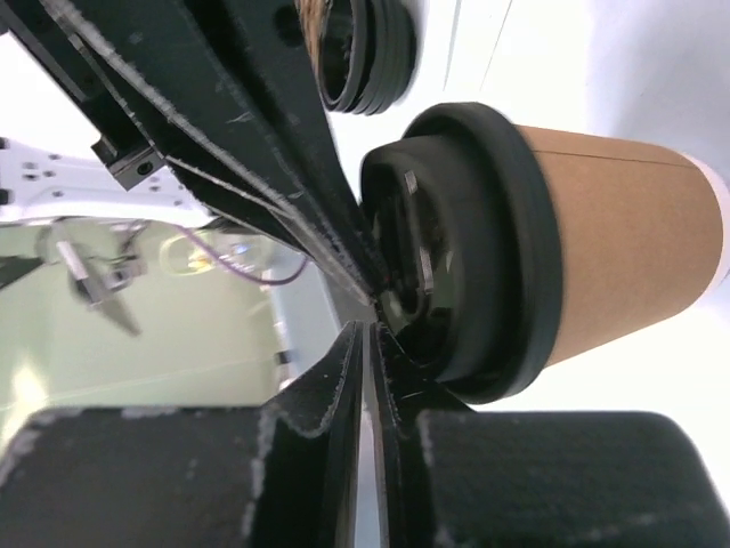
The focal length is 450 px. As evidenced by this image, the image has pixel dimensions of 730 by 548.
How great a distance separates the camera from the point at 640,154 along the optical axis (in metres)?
0.129

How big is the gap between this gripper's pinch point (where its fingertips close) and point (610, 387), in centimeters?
11.9

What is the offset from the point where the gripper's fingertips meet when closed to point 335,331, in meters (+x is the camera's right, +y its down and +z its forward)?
(-0.043, 0.054, 0.430)

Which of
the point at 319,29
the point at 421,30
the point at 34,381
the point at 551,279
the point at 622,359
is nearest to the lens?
the point at 551,279

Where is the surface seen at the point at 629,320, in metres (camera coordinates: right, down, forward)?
(0.074, 0.012, 0.126)

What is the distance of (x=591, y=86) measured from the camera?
0.185 m

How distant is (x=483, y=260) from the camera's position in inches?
4.03

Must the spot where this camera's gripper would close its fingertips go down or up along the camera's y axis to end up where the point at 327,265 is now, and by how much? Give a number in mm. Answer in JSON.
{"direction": "up", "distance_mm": 21}

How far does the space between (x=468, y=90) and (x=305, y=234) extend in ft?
0.579

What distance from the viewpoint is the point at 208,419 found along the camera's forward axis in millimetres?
34

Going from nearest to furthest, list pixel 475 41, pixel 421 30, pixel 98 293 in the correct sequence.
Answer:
1. pixel 475 41
2. pixel 421 30
3. pixel 98 293

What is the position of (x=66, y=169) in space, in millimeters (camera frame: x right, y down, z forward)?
(-280, -99, 408)

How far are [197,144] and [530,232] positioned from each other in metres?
0.105

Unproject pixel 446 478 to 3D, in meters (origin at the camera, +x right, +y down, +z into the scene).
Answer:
(0.005, 0.014, 0.031)

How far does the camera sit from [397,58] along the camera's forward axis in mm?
305

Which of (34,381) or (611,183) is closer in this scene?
(611,183)

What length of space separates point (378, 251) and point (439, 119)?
0.044 meters

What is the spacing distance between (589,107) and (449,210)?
0.413 feet

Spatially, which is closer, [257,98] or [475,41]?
[257,98]

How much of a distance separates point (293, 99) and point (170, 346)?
196.1 cm

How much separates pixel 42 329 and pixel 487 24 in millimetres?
1931

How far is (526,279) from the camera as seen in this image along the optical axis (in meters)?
0.100

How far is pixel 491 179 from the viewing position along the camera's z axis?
10.5cm

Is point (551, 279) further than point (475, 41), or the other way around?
point (475, 41)

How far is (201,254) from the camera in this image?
91.9 cm

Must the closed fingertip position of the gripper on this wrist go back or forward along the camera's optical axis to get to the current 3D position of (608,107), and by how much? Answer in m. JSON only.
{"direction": "forward", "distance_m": 0.029}

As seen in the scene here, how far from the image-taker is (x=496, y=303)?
105 mm
